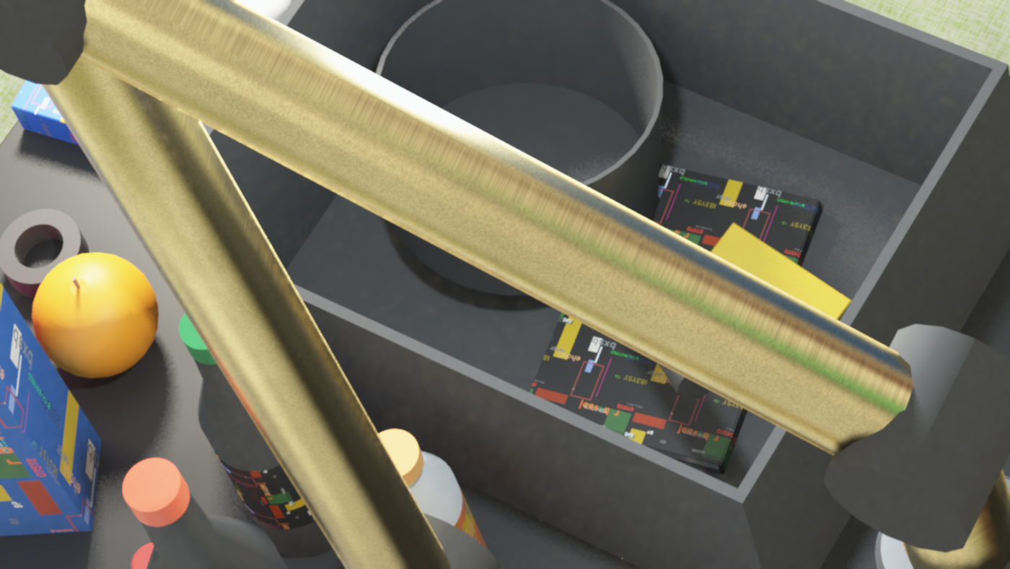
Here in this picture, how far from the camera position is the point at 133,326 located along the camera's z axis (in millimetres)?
2037

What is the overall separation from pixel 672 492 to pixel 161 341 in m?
0.41

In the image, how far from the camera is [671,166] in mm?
2077

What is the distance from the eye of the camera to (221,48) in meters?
1.29

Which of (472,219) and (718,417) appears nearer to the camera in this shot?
(472,219)

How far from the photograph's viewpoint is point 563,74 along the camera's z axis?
2.09 m

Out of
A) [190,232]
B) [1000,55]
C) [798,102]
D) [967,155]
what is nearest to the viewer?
[190,232]

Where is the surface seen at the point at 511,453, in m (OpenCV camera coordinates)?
(0.003, 0.095, 1.905)

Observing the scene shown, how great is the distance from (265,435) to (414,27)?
19.45 inches

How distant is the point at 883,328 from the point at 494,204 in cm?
59.9

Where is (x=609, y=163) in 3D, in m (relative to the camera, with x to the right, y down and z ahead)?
(0.064, -0.074, 2.062)

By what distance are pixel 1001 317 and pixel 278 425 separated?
0.58m

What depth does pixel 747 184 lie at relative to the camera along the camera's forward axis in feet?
6.71

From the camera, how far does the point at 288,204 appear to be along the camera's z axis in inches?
81.25

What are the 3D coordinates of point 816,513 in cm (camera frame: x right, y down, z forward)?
(17.3, 12.7, 188.3)

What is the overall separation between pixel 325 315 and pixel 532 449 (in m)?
0.14

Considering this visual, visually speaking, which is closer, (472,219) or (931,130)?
(472,219)

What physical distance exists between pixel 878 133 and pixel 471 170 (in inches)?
29.48

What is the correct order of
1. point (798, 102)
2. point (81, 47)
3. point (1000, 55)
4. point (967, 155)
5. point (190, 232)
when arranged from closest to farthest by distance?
1. point (81, 47)
2. point (190, 232)
3. point (967, 155)
4. point (798, 102)
5. point (1000, 55)

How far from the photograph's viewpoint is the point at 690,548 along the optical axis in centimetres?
187.4

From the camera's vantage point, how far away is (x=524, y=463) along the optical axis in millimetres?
1908

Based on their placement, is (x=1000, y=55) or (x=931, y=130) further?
(x=1000, y=55)

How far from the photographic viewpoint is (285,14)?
1.98 m
